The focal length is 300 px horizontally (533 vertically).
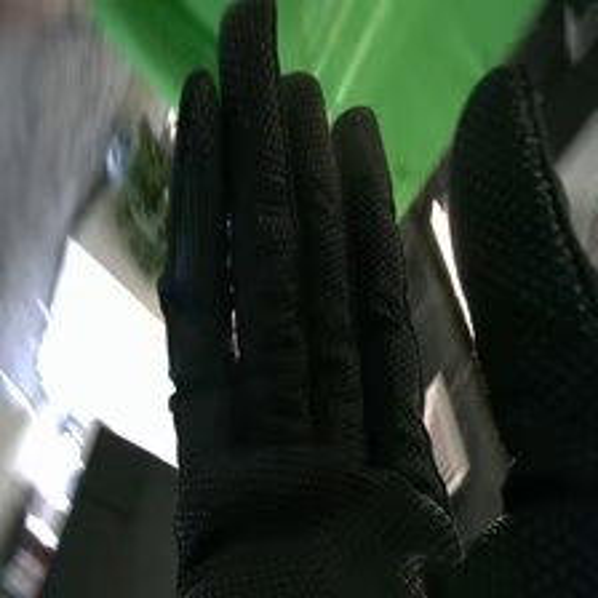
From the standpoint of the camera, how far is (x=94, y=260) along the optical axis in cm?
248.0

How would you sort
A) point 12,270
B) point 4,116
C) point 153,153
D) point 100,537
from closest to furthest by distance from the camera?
point 100,537, point 4,116, point 12,270, point 153,153

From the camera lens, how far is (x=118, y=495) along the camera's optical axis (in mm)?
755

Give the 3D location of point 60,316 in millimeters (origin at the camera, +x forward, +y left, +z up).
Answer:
(2607, 2115, -94)

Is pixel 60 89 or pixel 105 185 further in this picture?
pixel 105 185

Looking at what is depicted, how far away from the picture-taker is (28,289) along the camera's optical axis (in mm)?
2141

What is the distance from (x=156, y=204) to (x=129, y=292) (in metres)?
0.497

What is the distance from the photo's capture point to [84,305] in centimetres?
259.0

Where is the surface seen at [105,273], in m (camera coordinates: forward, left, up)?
(2.519, 1.657, 0.112)

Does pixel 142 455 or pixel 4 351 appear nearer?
pixel 142 455

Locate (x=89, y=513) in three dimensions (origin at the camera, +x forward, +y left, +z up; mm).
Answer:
(715, 510, -292)

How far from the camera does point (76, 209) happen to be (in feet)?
7.526

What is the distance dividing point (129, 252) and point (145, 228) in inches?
7.75

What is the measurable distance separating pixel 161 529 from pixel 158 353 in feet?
7.236

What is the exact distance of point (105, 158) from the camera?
239.9cm

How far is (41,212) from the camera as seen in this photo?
190.2cm

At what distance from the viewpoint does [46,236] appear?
2074 millimetres

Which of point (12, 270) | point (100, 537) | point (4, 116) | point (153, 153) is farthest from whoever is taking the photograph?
point (153, 153)

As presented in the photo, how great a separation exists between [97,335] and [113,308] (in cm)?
23.7

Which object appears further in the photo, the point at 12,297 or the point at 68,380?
the point at 68,380

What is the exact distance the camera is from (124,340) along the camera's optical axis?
2.704 metres

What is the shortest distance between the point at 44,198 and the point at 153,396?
1359 mm

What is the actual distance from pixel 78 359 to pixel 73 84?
1.666 m
